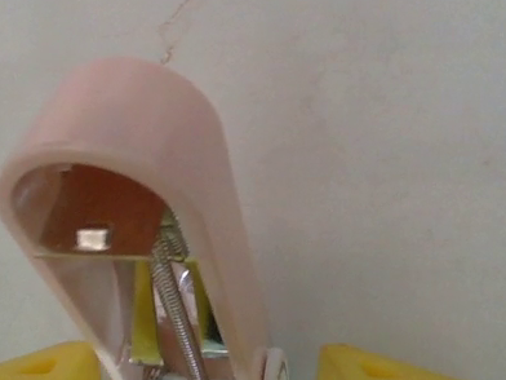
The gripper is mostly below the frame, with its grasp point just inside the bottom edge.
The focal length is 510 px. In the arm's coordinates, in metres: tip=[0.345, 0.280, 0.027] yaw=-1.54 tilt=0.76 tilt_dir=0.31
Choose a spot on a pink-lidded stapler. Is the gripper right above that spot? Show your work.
Pink-lidded stapler: at (119, 199)
Spot straight below the gripper: (208, 369)
Offset right in the image ≈ 0.004 m
Offset up in the image ≈ 0.021 m
Image right, in the arm's axes = (cos(yaw), sin(yaw)) = (cos(-1.54), sin(-1.54)) = (0.031, -1.000)
Image up, in the arm's axes = (-sin(yaw), cos(yaw)) = (1.000, 0.031)
Move = offset right · image right + offset up · image up = 0.004 · (0.031, -1.000) + 0.021 · (1.000, 0.031) = (0.021, -0.003) m
Target = tip + move = (0.345, 0.280) + (0.021, -0.003) = (0.366, 0.277) m
Length of the move = √(0.021² + (-0.003)²) = 0.021 m
Lined up (within 0.02 m)? 0.021 ≥ 0.02, so no
